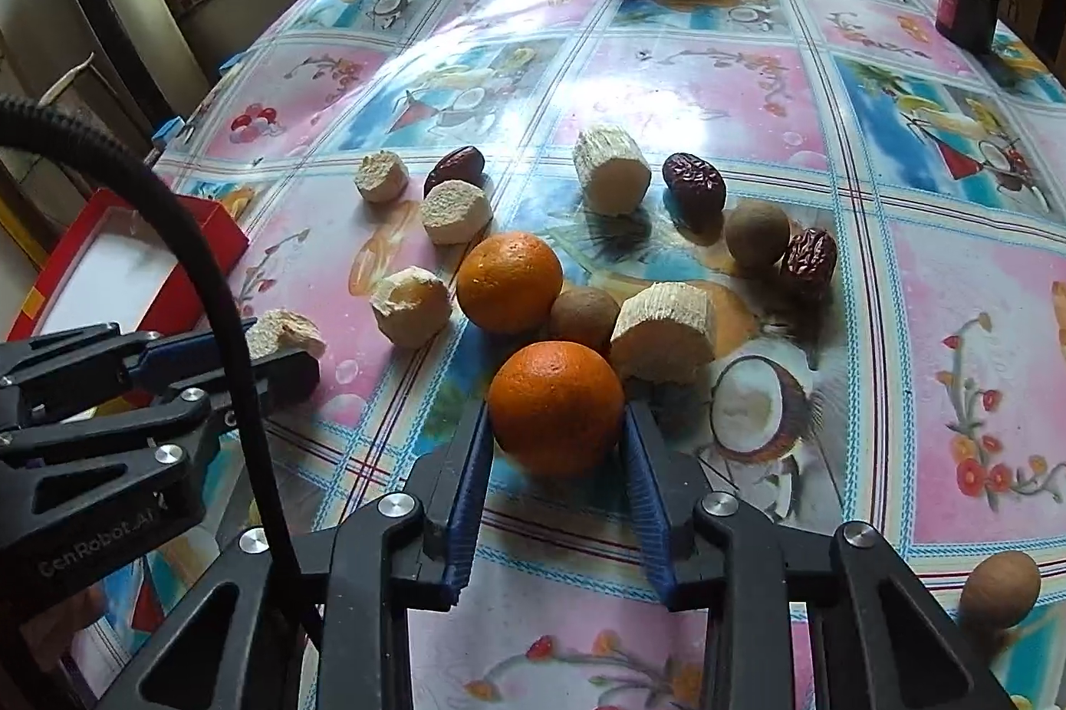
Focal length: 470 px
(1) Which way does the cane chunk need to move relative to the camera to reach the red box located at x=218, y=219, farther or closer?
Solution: farther
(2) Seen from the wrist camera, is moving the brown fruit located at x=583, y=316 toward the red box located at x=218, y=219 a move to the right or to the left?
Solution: left
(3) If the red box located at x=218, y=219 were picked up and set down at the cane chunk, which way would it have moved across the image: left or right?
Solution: right
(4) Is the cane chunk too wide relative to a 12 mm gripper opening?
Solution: yep
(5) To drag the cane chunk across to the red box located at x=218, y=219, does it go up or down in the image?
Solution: up
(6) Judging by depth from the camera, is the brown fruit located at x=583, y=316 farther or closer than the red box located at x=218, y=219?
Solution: closer
